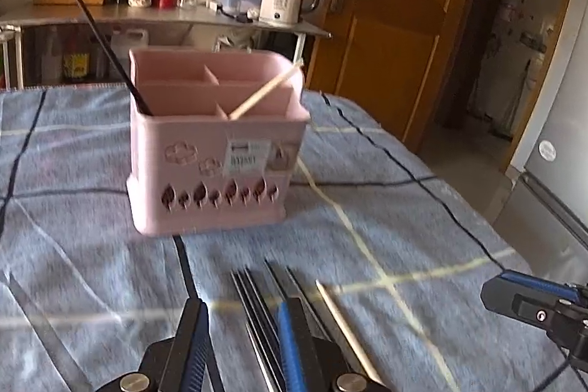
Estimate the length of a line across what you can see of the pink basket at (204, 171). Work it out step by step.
True span ≈ 17.2 cm
Edge pixels: (216, 228), (220, 51)
Span in pixels = √((220 - 216)² + (228 - 51)²) = 177 px
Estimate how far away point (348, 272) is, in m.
0.332
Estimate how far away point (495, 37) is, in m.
2.726
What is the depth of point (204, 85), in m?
0.320
